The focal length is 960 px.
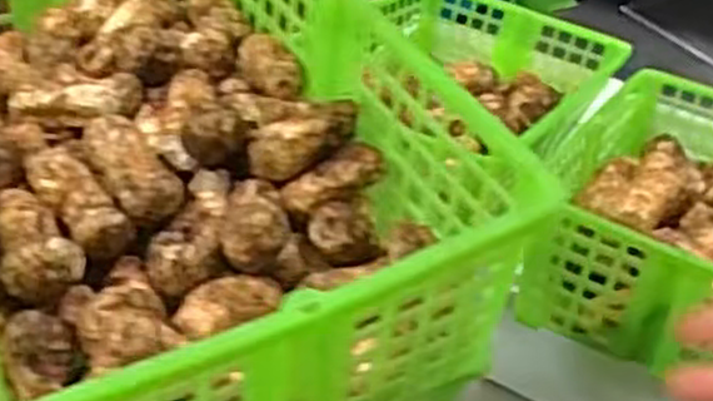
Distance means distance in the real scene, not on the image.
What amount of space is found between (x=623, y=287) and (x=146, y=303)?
14.40 inches

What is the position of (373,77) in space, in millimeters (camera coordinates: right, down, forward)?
(7, -54, 436)

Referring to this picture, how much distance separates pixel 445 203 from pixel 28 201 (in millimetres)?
174

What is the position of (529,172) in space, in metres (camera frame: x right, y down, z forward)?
(0.063, -0.010, 0.354)

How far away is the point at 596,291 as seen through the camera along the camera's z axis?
64.0 cm

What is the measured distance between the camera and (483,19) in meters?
0.96

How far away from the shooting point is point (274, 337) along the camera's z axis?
0.29 metres

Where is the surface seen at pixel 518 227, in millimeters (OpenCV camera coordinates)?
(54, 9, 323)

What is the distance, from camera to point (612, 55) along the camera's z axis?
90.3cm

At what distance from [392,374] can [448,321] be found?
0.03 m

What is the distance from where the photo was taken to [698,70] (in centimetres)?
118.7

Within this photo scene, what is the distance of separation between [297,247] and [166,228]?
0.06 m

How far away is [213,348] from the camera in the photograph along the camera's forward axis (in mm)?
286

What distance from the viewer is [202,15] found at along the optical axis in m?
0.53

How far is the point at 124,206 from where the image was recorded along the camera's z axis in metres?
0.41

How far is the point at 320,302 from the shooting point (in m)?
0.30
